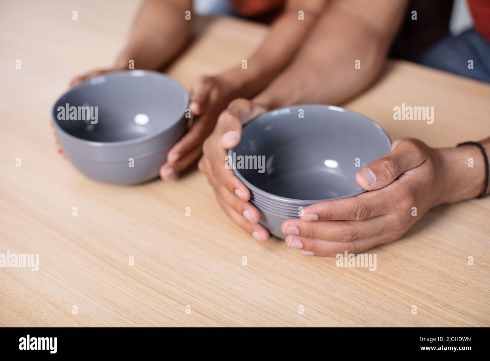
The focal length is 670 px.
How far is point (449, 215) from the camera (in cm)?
61.3
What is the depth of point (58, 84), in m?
0.824
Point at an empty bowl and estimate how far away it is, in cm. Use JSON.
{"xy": [305, 158], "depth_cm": 66.4}
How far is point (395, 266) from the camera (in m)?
0.570
